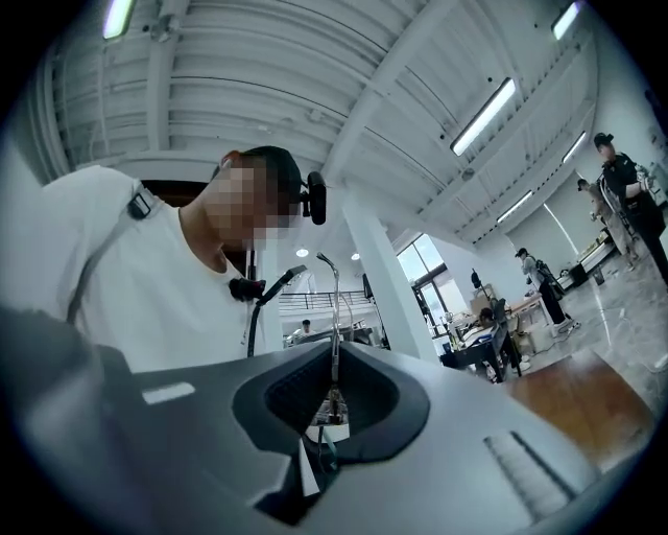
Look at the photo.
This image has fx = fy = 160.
Between the surface at 407,219 and the surface at 265,333, the one more in the foreground is the surface at 265,333.
Depth-wise, of the surface at 350,149 and the surface at 439,205, the nearer is the surface at 350,149.
Checking the surface at 301,161 against the surface at 482,239, the farther from the camera turns out to be the surface at 482,239.
In this image, the depth of the surface at 332,149 is roughly 1.40 m.
The estimated distance from the surface at 482,239 to the surface at 301,161 is 5.74 m.
The distance of the surface at 332,149 from the surface at 439,205 is about 1.94 m.
The Euclidean distance from the surface at 407,219 to the surface at 350,149 measures 1.41 m.
